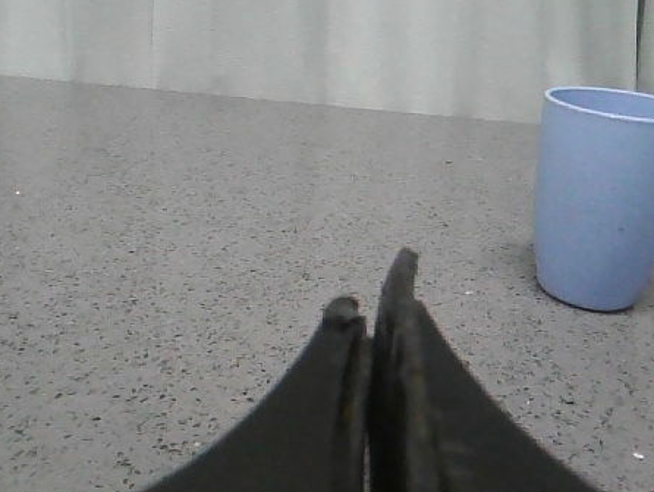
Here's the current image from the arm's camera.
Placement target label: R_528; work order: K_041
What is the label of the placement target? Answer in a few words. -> R_528
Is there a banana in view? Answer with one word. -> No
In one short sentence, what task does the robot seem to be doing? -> The robot seems to be reaching for a cup on a speckled surface.
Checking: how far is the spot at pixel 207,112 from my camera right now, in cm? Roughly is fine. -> 71 centimetres.
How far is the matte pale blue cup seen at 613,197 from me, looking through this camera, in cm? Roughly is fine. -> 33 centimetres.
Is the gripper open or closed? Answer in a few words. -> Closed, or nearly so.
